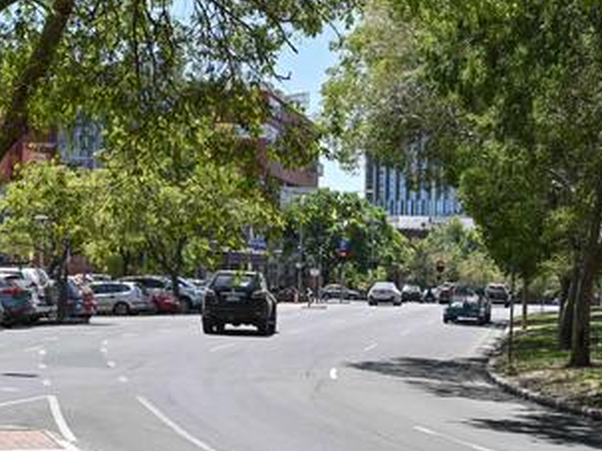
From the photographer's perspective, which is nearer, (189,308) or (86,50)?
(86,50)

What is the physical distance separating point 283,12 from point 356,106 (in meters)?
21.3

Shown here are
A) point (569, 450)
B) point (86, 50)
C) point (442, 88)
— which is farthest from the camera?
point (442, 88)

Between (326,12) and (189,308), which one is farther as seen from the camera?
(189,308)

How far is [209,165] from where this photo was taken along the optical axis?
1129 centimetres

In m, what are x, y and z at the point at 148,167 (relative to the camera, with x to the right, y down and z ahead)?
(-1.42, -0.54, 11.39)

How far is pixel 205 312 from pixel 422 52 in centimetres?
1675

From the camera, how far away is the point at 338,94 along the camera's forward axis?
32.1 metres

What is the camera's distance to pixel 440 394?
22.5 meters

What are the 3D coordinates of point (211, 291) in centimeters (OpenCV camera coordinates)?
(-289, 213, 3962)

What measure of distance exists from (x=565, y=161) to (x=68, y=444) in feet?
43.4

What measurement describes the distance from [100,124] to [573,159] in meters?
12.9

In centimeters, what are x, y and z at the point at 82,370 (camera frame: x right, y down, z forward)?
(-439, 292, 2471)

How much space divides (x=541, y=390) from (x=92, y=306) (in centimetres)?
2899

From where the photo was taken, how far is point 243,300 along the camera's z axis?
3912cm

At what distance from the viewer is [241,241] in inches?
442

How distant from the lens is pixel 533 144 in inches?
898

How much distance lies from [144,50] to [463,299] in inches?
1854

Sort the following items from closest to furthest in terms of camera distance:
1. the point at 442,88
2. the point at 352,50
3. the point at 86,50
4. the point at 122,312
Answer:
the point at 86,50
the point at 442,88
the point at 352,50
the point at 122,312

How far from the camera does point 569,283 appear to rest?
125 feet

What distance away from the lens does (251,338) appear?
36865 millimetres

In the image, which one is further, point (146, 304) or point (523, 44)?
point (146, 304)

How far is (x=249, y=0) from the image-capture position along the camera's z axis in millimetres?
11257
